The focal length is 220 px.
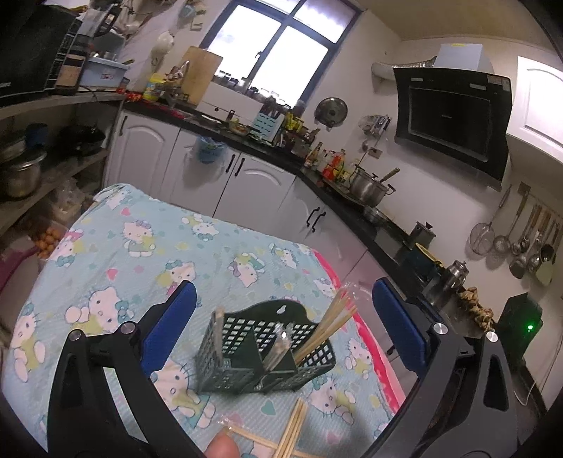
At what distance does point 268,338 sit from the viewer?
0.29 m

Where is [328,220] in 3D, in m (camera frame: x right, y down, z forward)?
(0.229, -0.022, 1.033)

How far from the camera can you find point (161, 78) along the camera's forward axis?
1.20 metres

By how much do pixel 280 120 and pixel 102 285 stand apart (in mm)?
1793

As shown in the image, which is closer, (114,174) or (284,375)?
(284,375)

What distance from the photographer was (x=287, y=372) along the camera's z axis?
0.23 meters

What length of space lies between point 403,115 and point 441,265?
3.629ft

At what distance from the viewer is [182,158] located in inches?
46.27

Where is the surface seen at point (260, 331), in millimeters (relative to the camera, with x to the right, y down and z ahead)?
(-29, 151, 280)

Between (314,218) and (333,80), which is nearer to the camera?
(314,218)

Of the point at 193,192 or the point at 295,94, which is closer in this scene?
the point at 193,192

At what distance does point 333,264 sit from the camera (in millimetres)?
916

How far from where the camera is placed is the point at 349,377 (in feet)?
1.18

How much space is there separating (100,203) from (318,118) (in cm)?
182.7

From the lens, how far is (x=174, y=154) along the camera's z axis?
1.15 metres

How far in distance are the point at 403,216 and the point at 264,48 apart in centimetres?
178.0

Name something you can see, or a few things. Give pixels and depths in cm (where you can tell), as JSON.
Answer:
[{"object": "cartoon-print tablecloth", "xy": [147, 232], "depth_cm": 44.9}, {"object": "green caddy", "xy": [263, 355]}]

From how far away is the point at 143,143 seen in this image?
3.433 feet
